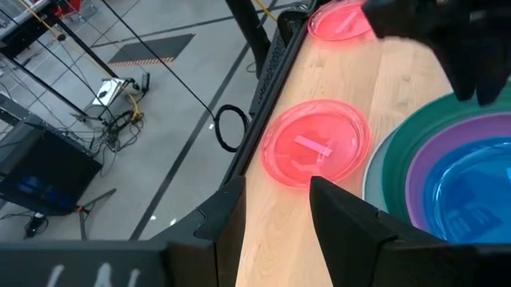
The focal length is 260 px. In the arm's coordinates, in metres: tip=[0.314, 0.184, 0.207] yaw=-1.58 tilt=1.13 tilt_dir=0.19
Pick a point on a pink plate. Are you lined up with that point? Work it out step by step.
Pink plate: pixel (314, 143)
Going straight down, the gripper lands: below the image
Offset right in the image ~ -0.005 m
Offset up in the image ~ 0.201 m
Image right, in the arm's axes = (cos(yaw), sin(yaw)) = (cos(-1.58), sin(-1.58)) = (-0.009, -1.000)
Image up, in the arm's axes = (-sin(yaw), cos(yaw)) = (1.000, -0.009)
Move = offset right * image right + offset up * image up = -0.005 * (-0.009, -1.000) + 0.201 * (1.000, -0.009) = (0.201, 0.003) m
Goal = tip + move = (0.314, 0.184) + (0.201, 0.003) = (0.515, 0.187) m
Length of the move = sqrt(0.201**2 + 0.003**2) = 0.201 m
Lined up (within 0.02 m)? 0.201 >= 0.02, so no
